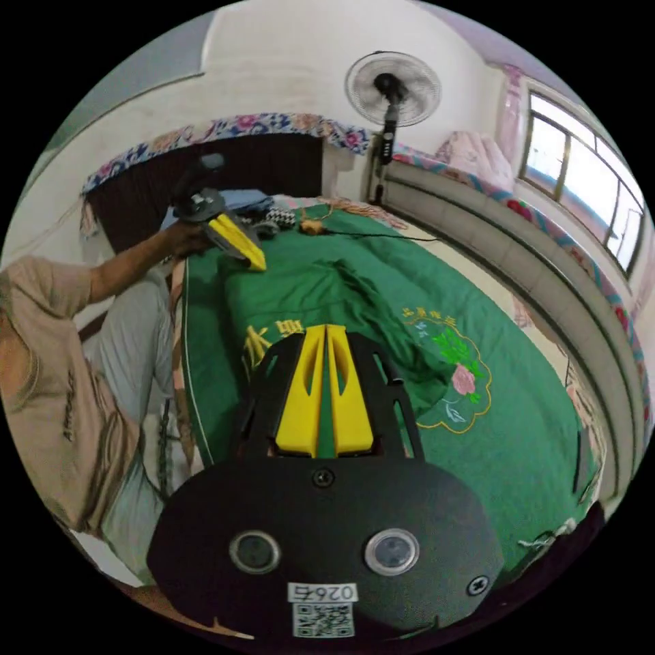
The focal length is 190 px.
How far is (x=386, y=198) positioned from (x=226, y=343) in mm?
2035

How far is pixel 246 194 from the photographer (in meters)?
0.755

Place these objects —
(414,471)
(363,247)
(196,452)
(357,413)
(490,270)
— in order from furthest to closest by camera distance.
1. (490,270)
2. (363,247)
3. (196,452)
4. (357,413)
5. (414,471)

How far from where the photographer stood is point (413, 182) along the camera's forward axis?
1313mm

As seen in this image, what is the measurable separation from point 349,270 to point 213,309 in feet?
1.301

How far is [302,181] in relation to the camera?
4.101 feet

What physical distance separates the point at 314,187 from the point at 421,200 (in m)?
0.962

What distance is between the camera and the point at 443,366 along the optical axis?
324mm

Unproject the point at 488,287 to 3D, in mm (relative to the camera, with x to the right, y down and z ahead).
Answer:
(734, -201, 665)

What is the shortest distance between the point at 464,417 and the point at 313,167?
70.51 inches

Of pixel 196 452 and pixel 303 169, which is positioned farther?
pixel 303 169

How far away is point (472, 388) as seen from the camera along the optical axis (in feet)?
1.211

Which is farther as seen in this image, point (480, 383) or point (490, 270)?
point (490, 270)

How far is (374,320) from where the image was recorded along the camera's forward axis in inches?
15.94

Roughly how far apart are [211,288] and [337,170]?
165.2cm

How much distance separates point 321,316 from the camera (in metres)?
0.432

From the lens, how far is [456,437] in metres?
0.300

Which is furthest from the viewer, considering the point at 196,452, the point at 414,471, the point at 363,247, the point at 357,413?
the point at 363,247

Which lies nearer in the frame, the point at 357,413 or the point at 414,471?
the point at 414,471

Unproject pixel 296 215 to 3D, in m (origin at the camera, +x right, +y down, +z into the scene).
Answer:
(-0.164, -0.666, 0.966)

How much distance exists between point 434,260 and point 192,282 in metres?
0.967

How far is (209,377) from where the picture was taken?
0.362m

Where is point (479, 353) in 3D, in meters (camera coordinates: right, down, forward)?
(0.432, 0.058, 0.433)
